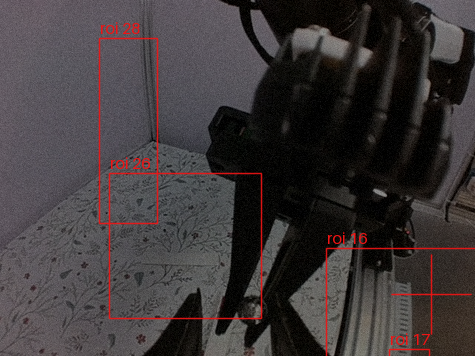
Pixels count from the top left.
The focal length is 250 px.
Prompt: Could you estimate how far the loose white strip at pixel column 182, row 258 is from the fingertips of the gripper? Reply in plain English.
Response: Distance is 400 mm.

